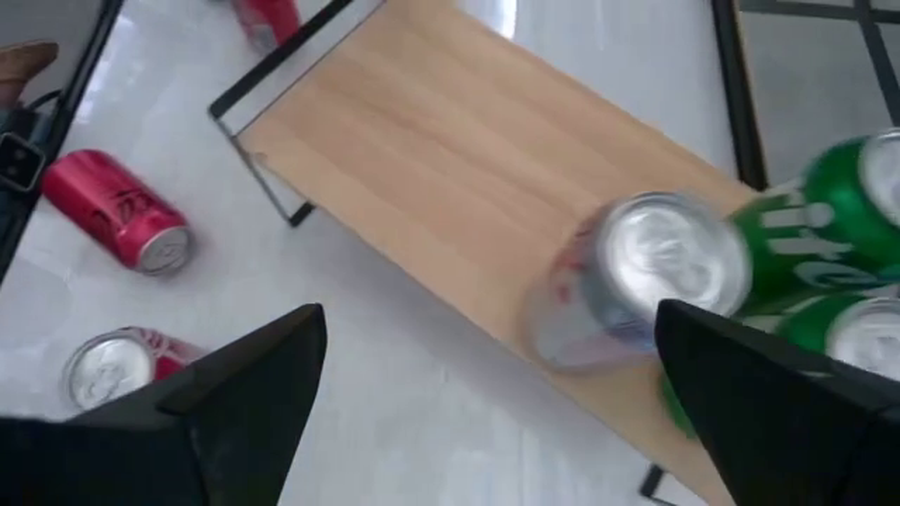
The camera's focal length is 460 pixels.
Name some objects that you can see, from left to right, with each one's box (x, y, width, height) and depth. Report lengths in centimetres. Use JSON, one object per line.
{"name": "red soda can", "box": [42, 150, 149, 125], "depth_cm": 38.1}
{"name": "red soda can", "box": [62, 327, 143, 83], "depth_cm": 28.4}
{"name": "silver soda can", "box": [526, 193, 225, 178], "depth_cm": 17.6}
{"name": "green soda can", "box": [660, 294, 240, 145], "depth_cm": 15.9}
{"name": "green soda can", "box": [730, 129, 170, 186], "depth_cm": 19.7}

